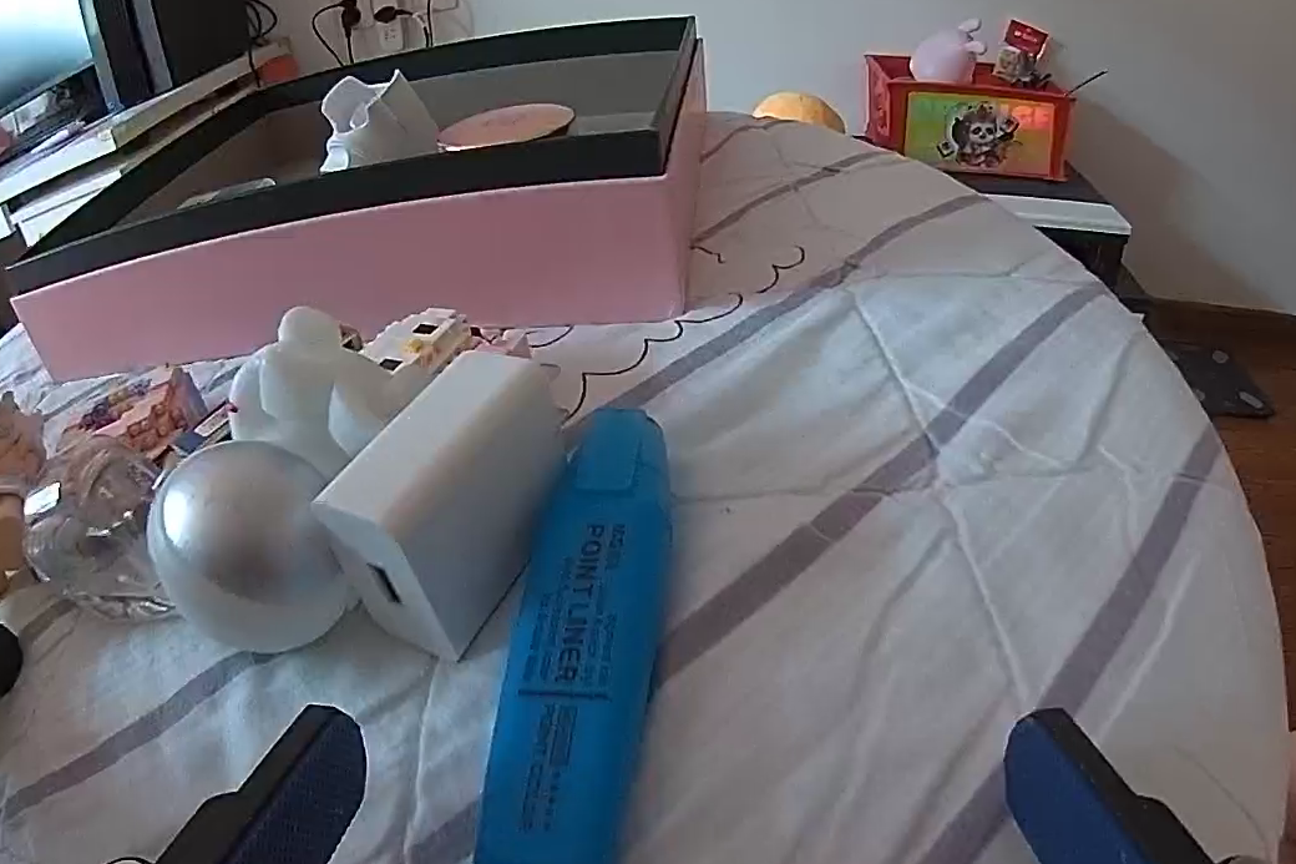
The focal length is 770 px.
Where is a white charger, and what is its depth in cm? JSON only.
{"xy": [428, 519], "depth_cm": 12.4}
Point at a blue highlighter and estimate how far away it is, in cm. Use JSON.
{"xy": [593, 599], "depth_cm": 13.1}
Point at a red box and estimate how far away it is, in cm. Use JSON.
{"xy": [988, 125], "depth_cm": 105.0}
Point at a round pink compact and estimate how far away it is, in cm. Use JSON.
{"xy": [538, 120], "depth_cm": 21.8}
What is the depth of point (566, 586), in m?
0.133
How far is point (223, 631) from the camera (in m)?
0.129
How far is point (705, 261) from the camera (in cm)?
24.7
